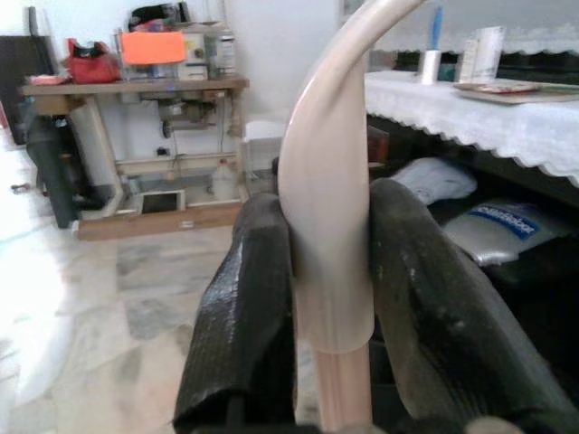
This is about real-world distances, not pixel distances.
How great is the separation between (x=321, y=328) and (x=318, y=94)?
5.9 centimetres

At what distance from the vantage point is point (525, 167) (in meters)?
0.752

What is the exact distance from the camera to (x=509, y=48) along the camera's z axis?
3.380 ft

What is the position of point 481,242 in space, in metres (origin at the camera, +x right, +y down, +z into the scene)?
(0.409, 0.070, 0.794)

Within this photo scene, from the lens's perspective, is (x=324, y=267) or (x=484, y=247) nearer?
(x=324, y=267)

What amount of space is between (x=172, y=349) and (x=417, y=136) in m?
0.991

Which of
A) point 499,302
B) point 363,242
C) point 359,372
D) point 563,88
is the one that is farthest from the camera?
point 563,88

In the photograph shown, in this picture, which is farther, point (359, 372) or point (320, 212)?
point (359, 372)

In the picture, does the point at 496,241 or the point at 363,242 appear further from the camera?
the point at 496,241

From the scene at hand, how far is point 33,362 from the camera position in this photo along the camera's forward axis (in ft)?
3.664

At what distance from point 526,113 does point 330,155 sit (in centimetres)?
82.8

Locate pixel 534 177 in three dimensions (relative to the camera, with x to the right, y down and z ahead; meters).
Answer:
(0.485, -0.066, 0.738)

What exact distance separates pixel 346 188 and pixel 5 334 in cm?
156.6

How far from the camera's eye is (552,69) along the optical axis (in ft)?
3.261

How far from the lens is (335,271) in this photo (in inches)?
3.41

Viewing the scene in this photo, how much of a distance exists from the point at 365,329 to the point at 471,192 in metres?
1.024

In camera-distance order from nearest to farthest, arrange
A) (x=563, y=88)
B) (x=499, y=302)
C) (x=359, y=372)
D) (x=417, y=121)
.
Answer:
(x=499, y=302)
(x=359, y=372)
(x=563, y=88)
(x=417, y=121)

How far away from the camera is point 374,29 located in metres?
0.067

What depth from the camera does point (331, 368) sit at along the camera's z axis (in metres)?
0.108

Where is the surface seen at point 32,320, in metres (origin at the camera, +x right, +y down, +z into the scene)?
(-0.918, 0.389, 1.286)

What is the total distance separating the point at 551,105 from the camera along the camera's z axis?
0.718 m

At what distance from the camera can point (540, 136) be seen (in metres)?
0.708

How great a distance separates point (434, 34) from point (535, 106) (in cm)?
48.2
